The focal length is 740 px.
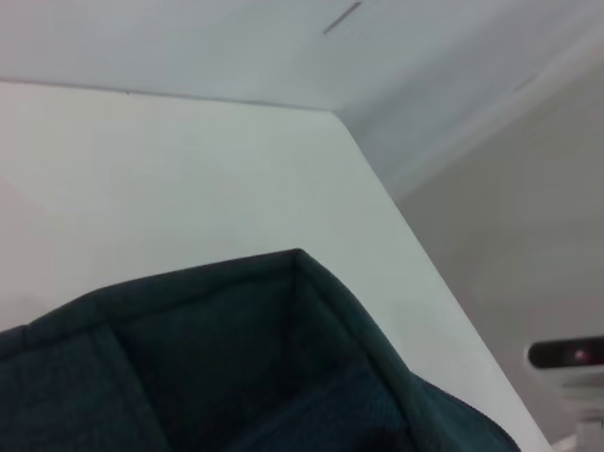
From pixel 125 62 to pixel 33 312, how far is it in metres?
0.210

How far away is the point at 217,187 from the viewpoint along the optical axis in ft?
1.958

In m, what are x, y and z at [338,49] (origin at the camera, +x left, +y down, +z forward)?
(-0.034, -0.168, 0.709)

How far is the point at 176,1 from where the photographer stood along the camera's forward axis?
0.486m

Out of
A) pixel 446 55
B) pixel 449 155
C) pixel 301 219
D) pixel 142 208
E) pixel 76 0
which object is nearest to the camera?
pixel 76 0

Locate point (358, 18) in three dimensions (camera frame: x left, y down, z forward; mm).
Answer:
(-50, -185, 665)

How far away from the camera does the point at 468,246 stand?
1549 millimetres

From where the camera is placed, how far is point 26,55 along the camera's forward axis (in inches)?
17.94

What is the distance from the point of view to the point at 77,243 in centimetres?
44.5

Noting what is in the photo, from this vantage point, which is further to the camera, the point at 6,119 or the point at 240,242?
the point at 240,242

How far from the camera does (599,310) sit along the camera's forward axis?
4.812 ft

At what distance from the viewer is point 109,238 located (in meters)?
0.468

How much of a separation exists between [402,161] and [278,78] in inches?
26.25

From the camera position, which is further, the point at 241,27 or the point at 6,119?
the point at 241,27

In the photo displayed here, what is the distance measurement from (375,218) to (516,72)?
48.8 cm

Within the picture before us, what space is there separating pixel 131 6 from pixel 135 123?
0.362 feet

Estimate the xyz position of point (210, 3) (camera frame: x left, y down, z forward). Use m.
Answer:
(0.062, -0.153, 0.510)

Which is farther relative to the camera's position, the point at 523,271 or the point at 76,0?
the point at 523,271

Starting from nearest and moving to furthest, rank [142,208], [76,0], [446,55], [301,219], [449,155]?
[76,0] → [142,208] → [301,219] → [446,55] → [449,155]

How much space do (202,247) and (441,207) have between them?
108.2cm

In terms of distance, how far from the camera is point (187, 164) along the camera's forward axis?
22.91 inches

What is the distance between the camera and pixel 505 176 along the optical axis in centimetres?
149.9

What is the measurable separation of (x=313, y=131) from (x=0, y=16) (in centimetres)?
43.6
